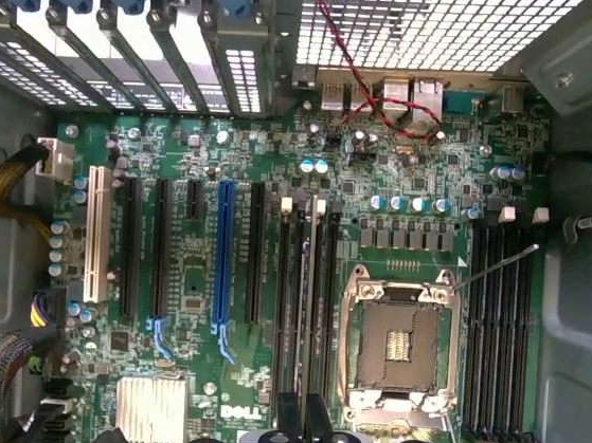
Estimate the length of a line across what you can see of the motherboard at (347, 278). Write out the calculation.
Actual size ≈ 31.8 cm
Endpoints: (50, 266), (540, 287)
Size in pixels = √((540 − 50)² + (287 − 266)²) = 490 px
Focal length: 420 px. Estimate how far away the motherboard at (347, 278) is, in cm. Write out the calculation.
Depth = focal length × actual size ÷ size in pixels = 420 × 31.8 ÷ 490 = 27.3 cm
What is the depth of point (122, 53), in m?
0.19
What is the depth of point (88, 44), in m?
0.18
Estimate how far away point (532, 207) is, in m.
0.27
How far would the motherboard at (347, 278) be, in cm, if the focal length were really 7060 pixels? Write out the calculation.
Depth = focal length × actual size ÷ size in pixels = 7060 × 31.8 ÷ 490 = 458.2 cm
